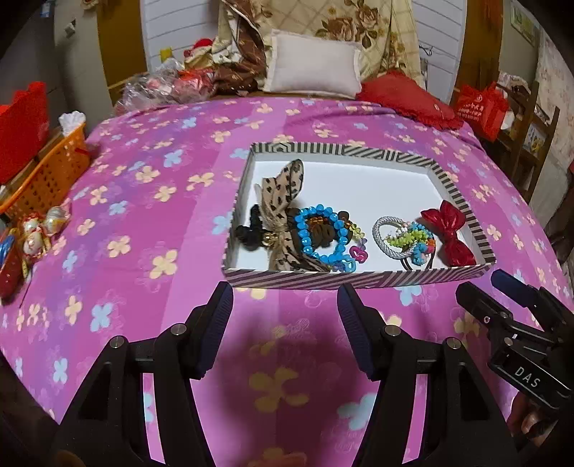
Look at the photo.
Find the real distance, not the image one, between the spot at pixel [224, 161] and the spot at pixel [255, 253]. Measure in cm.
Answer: 20.3 centimeters or so.
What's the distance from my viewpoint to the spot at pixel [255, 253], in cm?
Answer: It's roughly 23.7 centimeters from the lens.
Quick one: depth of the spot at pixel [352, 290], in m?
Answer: Roughly 0.107 meters.
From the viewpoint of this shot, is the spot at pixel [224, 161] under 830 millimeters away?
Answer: Yep.
